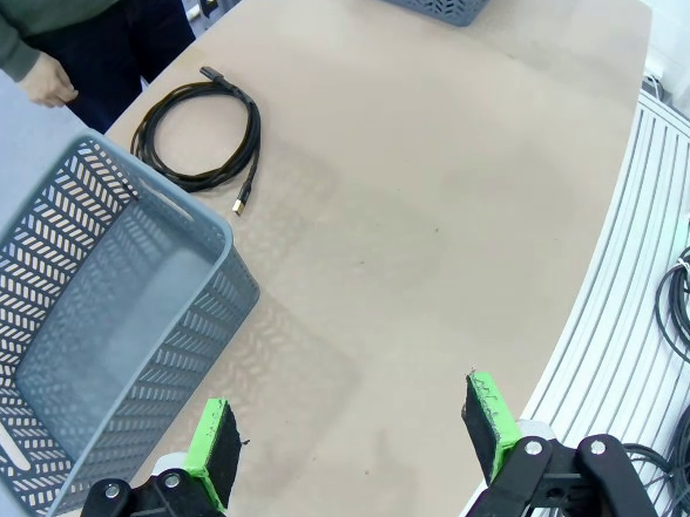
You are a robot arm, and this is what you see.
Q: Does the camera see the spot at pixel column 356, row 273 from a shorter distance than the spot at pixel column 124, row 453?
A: no
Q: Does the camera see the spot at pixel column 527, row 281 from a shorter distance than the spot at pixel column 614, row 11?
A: yes
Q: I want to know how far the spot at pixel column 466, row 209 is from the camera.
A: 16.8 inches
